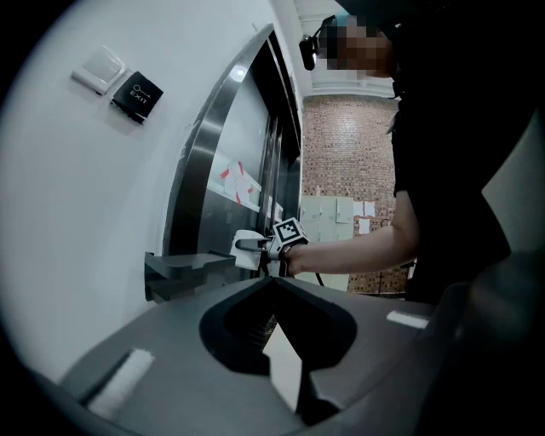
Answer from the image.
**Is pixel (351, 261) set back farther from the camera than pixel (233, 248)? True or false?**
False

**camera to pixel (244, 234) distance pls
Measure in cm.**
31.0 centimetres

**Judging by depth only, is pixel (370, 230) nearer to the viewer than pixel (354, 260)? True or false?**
False

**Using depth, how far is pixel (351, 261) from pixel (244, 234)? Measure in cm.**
24.8 centimetres

